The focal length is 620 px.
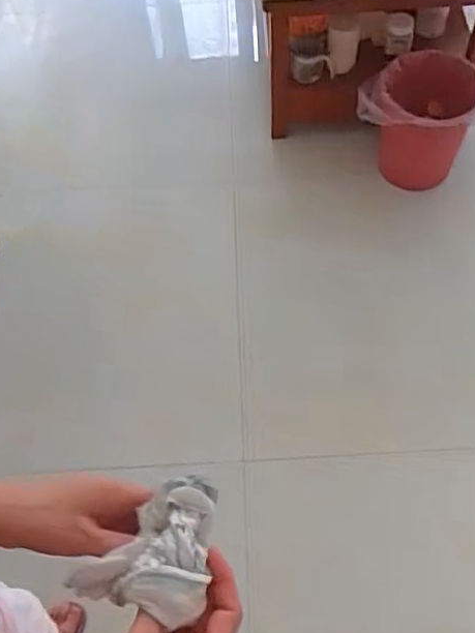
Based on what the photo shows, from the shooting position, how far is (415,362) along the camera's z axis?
6.694ft

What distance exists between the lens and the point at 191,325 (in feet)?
5.412

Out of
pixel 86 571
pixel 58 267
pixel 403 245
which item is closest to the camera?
pixel 86 571

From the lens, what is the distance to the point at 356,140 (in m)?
1.656

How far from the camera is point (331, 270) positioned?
81.07 inches

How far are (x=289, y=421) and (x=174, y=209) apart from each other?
63.8 centimetres

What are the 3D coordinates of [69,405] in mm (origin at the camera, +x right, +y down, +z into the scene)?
(-430, 230, 1614)

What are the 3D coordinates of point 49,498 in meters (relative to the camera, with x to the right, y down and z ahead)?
(-0.125, 0.121, 0.418)

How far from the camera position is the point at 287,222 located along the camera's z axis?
6.619 ft

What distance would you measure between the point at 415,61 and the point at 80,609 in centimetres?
147.1

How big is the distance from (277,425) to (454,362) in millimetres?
674

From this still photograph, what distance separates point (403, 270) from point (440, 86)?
0.580 meters

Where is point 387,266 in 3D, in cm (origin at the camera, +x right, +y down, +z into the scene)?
(47.2, -15.8, 194.5)

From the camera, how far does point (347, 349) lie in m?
2.169

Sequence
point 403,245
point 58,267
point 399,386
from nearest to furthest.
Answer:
point 58,267 → point 403,245 → point 399,386

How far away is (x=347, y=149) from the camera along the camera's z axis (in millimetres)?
1697

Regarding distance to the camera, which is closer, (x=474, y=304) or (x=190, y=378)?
(x=190, y=378)

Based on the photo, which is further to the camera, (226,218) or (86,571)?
(226,218)

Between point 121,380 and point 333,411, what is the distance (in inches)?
22.64

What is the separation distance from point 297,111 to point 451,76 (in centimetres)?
41.8

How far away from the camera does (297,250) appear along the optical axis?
6.822 feet

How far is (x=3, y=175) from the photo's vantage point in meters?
1.666

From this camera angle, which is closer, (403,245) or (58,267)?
(58,267)
